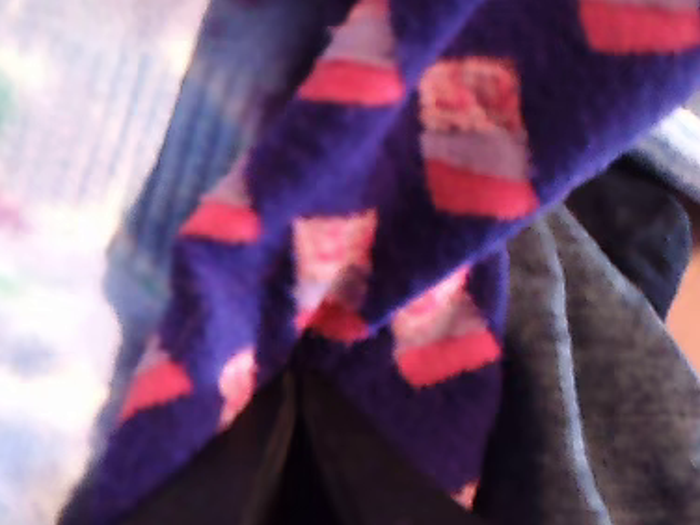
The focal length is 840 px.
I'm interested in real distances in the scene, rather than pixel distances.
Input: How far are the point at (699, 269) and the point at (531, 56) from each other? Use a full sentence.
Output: From the point at (699, 269) to the point at (531, 56) it is 0.113 m.
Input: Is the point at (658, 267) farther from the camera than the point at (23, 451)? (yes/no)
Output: yes
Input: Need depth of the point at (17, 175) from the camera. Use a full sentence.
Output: Seen from the camera, the point at (17, 175) lies at a depth of 0.119 m.
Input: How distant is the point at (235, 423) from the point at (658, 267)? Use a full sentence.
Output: The vector from the point at (658, 267) to the point at (235, 423) has a length of 0.104 m.
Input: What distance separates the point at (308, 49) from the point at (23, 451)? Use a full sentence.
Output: The real-world distance between the point at (308, 49) and the point at (23, 451) is approximately 0.076 m.
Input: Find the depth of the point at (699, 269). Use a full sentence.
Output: Relative to the camera, the point at (699, 269) sits at a depth of 0.200 m.
